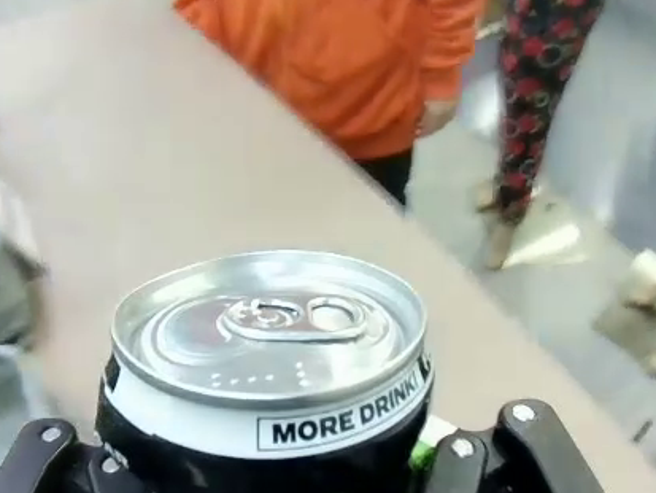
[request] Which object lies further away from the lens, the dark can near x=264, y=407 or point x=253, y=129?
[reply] Point x=253, y=129
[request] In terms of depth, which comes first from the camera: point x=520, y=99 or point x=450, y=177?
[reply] Point x=520, y=99
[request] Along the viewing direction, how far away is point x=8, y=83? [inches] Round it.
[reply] Approx. 29 inches
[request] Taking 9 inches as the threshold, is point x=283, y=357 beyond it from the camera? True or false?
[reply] False
